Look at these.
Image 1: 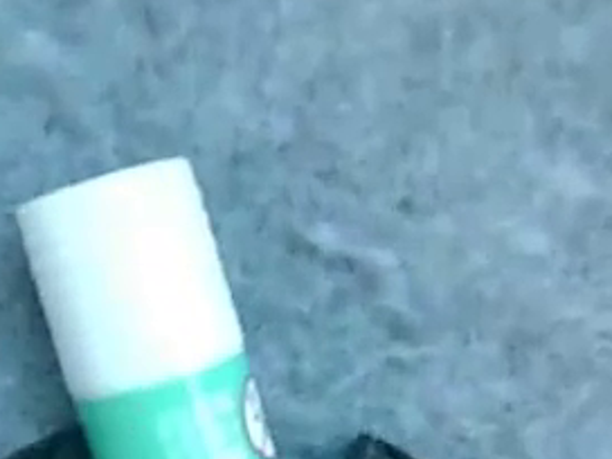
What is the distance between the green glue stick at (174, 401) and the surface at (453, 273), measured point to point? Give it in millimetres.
40
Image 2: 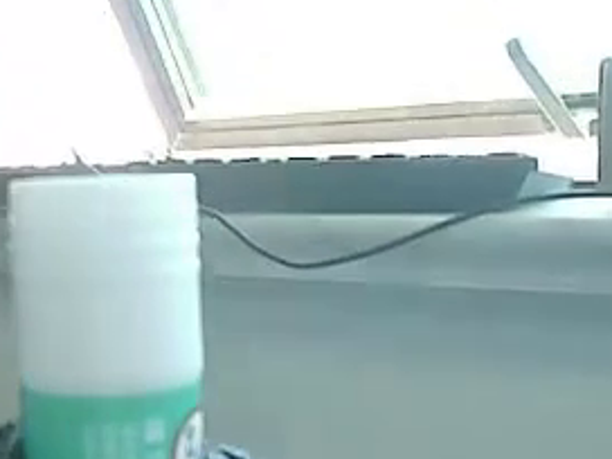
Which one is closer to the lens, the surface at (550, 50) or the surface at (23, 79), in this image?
surface at (550, 50)
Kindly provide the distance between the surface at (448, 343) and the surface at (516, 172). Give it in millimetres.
86
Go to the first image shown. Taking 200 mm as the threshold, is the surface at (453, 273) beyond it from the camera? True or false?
False
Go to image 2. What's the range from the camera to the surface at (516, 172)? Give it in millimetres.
422
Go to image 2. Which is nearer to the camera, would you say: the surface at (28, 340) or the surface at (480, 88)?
surface at (28, 340)
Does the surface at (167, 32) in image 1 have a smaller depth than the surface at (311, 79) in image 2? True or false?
True
